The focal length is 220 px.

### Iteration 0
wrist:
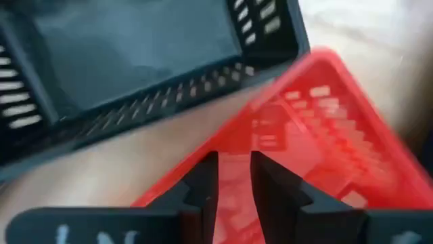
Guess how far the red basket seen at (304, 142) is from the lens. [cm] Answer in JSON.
{"answer_cm": 14.6}

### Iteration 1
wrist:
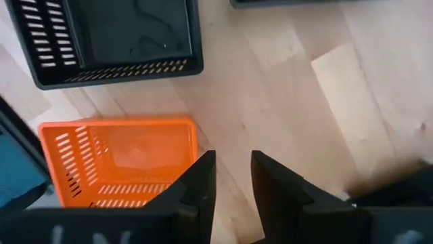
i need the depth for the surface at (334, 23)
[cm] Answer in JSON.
{"answer_cm": 21.5}
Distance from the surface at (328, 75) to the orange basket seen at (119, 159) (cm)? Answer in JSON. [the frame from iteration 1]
{"answer_cm": 26.1}
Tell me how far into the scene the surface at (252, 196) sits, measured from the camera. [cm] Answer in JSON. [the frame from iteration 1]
{"answer_cm": 27.7}

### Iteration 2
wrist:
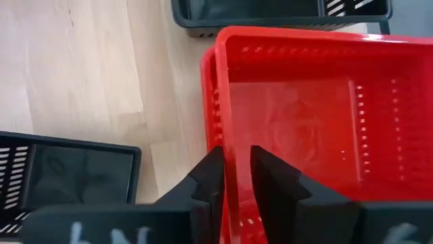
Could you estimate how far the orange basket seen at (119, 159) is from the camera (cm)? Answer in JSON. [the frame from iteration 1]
{"answer_cm": 27.3}
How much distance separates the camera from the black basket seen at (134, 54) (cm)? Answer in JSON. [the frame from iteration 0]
{"answer_cm": 13.2}
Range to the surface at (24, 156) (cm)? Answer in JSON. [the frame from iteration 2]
{"answer_cm": 27.4}
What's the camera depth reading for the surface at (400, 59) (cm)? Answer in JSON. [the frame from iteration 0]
{"answer_cm": 14.0}
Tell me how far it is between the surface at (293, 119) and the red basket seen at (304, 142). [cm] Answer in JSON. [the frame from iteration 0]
{"answer_cm": 1.8}
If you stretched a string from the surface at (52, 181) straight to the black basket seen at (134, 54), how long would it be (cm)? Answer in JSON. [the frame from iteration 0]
{"answer_cm": 9.8}
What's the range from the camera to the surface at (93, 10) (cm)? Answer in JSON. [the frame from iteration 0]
{"answer_cm": 12.6}
